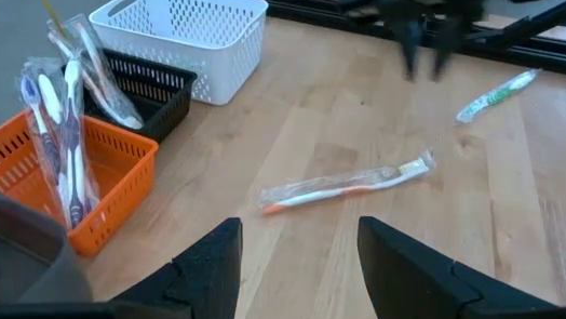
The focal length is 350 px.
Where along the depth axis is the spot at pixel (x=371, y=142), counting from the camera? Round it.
Around 41 centimetres
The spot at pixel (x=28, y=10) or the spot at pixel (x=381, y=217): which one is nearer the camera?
The spot at pixel (x=381, y=217)
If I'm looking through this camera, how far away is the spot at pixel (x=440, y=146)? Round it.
Around 41 centimetres
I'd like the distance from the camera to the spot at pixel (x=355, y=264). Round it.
Around 30 centimetres
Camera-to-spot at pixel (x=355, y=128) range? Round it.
Around 43 centimetres
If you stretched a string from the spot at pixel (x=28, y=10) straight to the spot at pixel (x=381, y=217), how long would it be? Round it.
Around 309 centimetres
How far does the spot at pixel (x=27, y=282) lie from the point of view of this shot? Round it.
Around 27 centimetres
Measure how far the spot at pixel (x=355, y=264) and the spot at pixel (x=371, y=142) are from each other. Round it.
Around 16 centimetres
